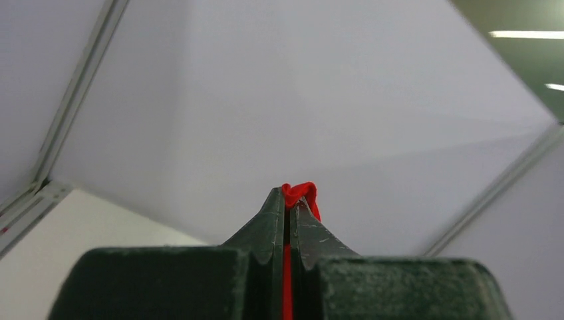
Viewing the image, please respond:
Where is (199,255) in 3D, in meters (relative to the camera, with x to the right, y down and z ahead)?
(-0.010, 0.011, 0.034)

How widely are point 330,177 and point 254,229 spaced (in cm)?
80.5

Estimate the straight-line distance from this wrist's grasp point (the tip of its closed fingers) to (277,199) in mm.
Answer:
23

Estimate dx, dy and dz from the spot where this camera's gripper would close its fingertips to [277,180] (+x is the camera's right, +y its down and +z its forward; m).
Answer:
(-0.029, 0.041, 0.710)

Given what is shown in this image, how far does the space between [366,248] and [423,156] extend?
383 millimetres

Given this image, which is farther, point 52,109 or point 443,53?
point 443,53

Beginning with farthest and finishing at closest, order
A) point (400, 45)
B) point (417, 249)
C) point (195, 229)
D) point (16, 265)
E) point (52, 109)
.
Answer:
point (417, 249) → point (195, 229) → point (400, 45) → point (52, 109) → point (16, 265)

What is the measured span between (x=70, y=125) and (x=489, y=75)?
1.135 meters

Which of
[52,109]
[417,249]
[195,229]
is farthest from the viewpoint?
[417,249]

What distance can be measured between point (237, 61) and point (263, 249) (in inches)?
27.00

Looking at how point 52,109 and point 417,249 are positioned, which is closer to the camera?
point 52,109

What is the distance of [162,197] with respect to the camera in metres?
0.825

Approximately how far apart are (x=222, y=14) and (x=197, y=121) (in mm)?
264

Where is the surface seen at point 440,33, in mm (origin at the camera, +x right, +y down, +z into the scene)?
(402, -332, 744)

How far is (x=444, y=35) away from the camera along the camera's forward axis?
74.9 cm

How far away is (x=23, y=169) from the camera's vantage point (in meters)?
0.657

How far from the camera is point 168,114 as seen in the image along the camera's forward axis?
2.390ft

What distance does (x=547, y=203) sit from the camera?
2.831 ft

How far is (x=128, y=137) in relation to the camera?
73.8 cm

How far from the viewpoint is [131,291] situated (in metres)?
0.031

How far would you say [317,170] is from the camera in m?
0.865

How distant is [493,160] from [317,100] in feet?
2.160

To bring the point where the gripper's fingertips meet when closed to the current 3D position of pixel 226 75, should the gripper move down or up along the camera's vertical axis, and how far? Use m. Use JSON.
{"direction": "up", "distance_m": 0.229}

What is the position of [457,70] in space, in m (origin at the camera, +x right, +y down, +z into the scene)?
(0.477, -0.250, 0.797)

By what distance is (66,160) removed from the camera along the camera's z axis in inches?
29.04

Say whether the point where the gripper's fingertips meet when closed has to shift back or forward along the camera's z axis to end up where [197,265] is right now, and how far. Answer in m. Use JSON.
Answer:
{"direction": "back", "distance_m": 0.116}
